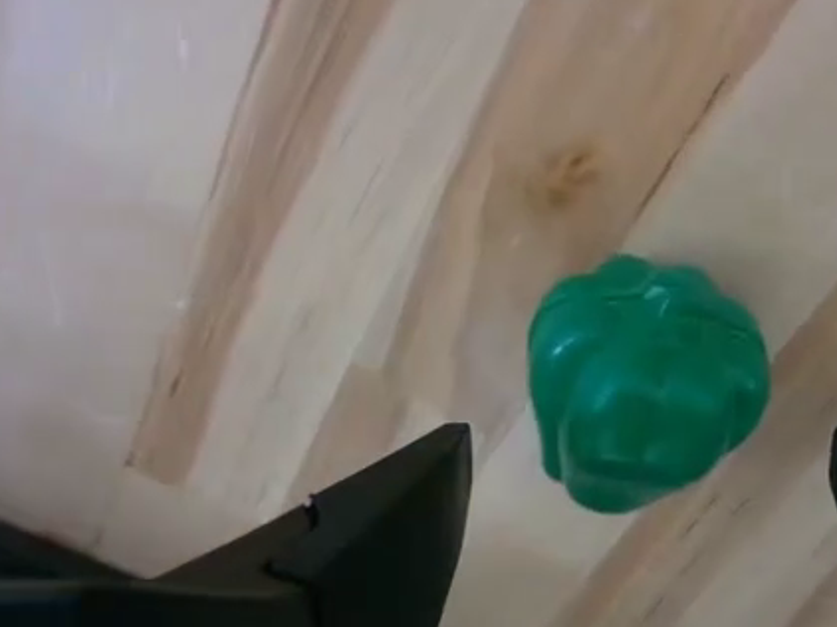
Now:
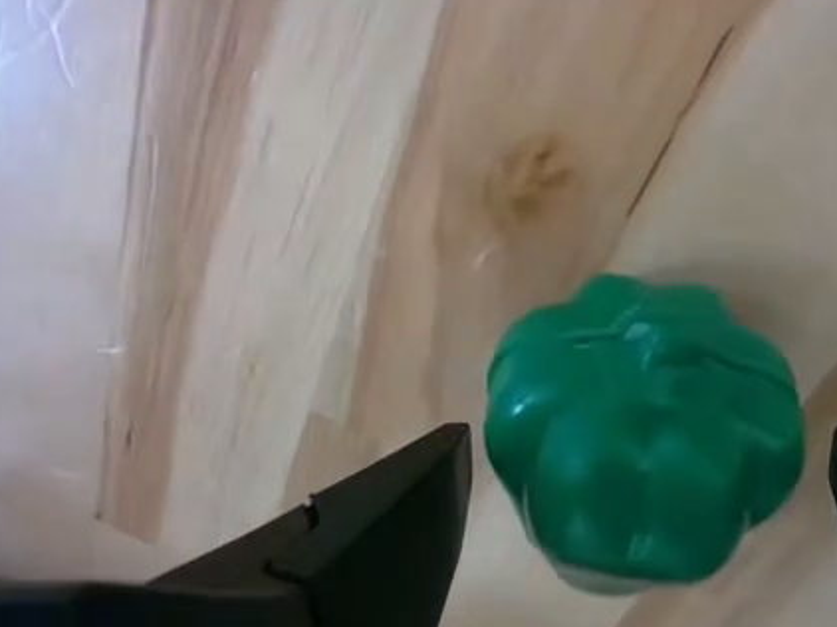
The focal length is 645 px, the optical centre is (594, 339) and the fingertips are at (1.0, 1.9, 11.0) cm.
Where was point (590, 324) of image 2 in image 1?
[618, 286]
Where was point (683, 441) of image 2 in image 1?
[687, 377]
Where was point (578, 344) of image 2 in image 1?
[608, 301]
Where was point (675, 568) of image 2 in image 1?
[676, 467]
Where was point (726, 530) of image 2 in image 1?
[714, 446]
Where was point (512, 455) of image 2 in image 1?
[551, 388]
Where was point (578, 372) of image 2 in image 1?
[608, 322]
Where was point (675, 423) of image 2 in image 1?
[682, 362]
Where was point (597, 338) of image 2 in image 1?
[623, 297]
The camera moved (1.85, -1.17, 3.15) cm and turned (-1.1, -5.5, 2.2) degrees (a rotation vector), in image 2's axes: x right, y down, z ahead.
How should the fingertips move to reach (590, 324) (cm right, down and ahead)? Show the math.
Match in image 1: (618, 286)
Lens distortion: small
With the camera's turn undone = (618, 286) rotated by (1.1, 5.5, -2.2) degrees = (678, 271)
Disparity in x = 678 - 590 = 88 px
Pixels from centre = 678 - 594 = 84 px
Depth = (focal length × move right - pixels from centre × move ahead) / disparity = (645 × 1.85 - 84 × 3.15) / 88 = (1193.25 - 264.6) / 88 = 928.65 / 88 = 10.6 cm
Right of the camera = (x - centre x) × depth / focal length = (590 - 594) × 10.6 / 645 = -0.1 cm
Down from the camera = (y - centre y) × depth / focal length = (324 - 339) × 10.6 / 645 = -0.2 cm
From the fingertips = (right, down, depth) - fingertips = (-0.1, -0.2, 10.6) - (1.0, 1.9, 11.0) = (-1.1, -2.1, -0.4) cm
Between the fingers? no
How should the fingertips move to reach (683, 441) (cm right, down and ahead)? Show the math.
Match in image 1: (687, 377)
Lens distortion: small
With the camera's turn undone = (687, 377) rotated by (1.1, 5.5, -2.2) degrees = (752, 360)
Disparity in y = 360 - 441 = -81 px
Pixels from centre = 360 - 339 = 21 px
Depth = (focal length × move down - pixels from centre × move ahead) / disparity = (645 × (-1.17) - 21 × 3.15) / (-81) = (-754.65 - 66.15) / (-81) = -820.8 / (-81) = 10.1 cm
Right of the camera = (x - centre x) × depth / focal length = (683 - 594) × 10.1 / 645 = 1.4 cm
Down from the camera = (y - centre y) × depth / focal length = (441 - 339) × 10.1 / 645 = 1.6 cm
From the fingertips = (right, down, depth) - fingertips = (1.4, 1.6, 10.1) - (1.0, 1.9, 11.0) = (0.4, -0.3, -0.9) cm
Between the fingers? yes
